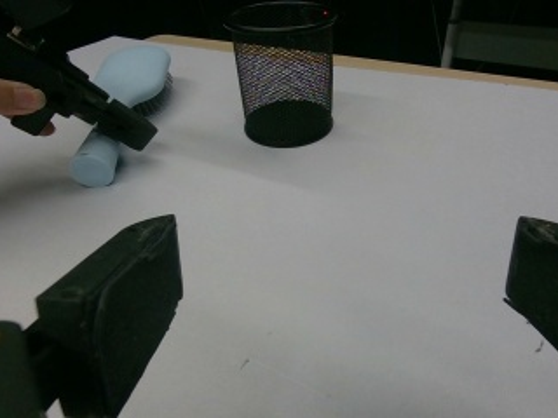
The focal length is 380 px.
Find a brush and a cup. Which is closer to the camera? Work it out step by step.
Brush: pixel (135, 77), depth ≈ 37.3 cm
Cup: pixel (281, 30), depth ≈ 26.3 cm
Depths: 26.3 < 37.3
Answer: cup
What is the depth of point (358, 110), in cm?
37.9
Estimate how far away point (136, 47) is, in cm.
42.2
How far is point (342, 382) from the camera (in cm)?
17.2
